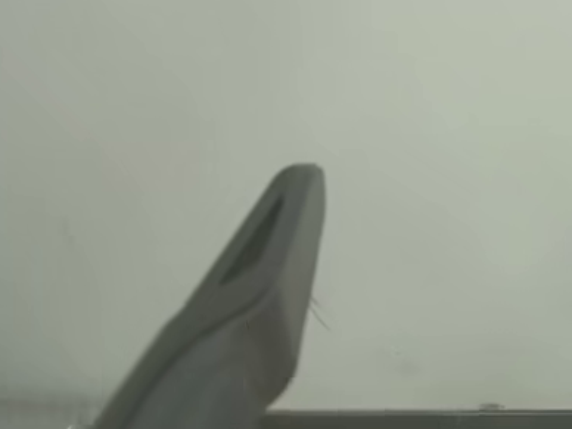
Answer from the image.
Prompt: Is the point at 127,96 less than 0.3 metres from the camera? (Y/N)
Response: N

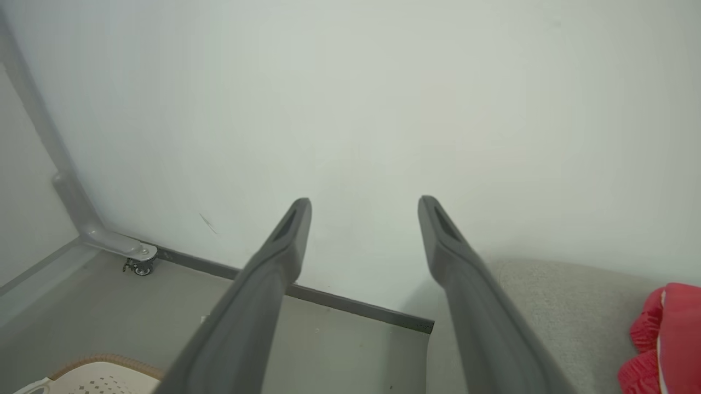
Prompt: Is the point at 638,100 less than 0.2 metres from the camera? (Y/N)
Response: N

